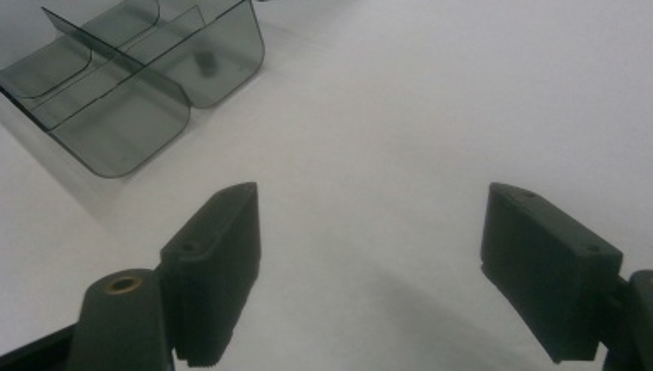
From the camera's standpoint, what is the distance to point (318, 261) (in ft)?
0.517

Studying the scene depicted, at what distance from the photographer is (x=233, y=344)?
14.3 centimetres

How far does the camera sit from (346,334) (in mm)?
139

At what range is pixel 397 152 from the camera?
0.606ft

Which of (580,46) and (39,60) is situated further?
(39,60)

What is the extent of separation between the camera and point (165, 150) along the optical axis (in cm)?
21.0

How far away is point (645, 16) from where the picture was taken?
8.48 inches

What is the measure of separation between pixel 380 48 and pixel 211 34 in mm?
103

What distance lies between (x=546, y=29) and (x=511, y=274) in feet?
0.667

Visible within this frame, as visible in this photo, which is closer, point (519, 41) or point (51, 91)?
point (519, 41)

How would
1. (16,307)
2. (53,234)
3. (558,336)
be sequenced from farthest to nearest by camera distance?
(53,234) > (16,307) > (558,336)

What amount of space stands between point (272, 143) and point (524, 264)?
14.6cm

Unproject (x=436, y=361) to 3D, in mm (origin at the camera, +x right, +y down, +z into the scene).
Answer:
(39, 62, 129)

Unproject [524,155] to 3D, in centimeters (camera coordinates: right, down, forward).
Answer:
(9.4, -1.4, 17.2)

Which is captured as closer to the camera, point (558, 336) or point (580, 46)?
point (558, 336)

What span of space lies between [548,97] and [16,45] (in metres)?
0.365

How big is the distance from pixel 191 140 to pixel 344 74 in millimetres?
98

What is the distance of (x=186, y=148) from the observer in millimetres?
208

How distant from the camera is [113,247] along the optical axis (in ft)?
0.583

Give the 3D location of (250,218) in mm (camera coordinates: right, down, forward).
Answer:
(-18, 8, 91)

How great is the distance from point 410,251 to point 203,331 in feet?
0.336

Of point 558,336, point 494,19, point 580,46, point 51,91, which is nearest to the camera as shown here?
point 558,336

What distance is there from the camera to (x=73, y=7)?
29.7cm
